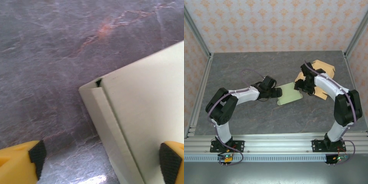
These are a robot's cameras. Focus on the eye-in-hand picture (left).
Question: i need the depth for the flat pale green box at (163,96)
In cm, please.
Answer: About 9.4 cm.

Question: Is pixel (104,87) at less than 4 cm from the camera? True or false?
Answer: False.

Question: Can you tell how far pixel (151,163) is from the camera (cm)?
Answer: It's 8.9 cm away.

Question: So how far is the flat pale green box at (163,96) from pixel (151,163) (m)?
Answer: Estimated: 0.042 m.

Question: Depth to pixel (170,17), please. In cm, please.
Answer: I'd say 14.9 cm.

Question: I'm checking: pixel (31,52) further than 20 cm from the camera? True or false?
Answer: False.

